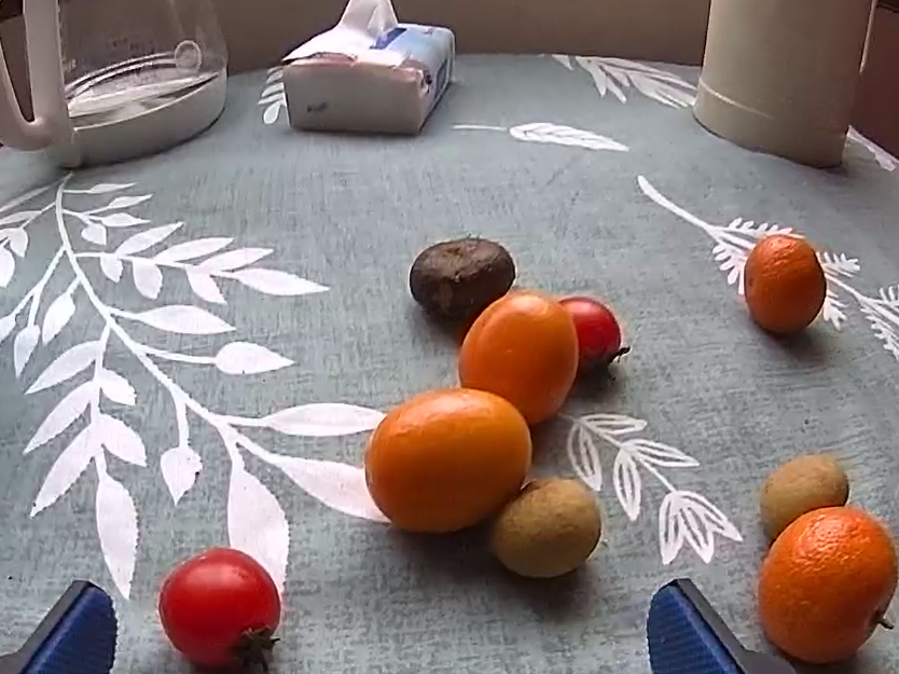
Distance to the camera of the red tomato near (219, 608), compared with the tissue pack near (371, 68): closer.
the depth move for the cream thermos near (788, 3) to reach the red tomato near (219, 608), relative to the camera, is closer
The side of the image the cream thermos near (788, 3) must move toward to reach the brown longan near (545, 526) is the left.
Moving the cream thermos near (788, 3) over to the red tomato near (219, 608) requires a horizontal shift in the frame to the left.
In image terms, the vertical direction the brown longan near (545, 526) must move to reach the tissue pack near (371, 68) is up.
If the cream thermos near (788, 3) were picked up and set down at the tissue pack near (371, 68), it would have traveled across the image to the left.
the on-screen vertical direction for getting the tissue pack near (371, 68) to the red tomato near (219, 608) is down
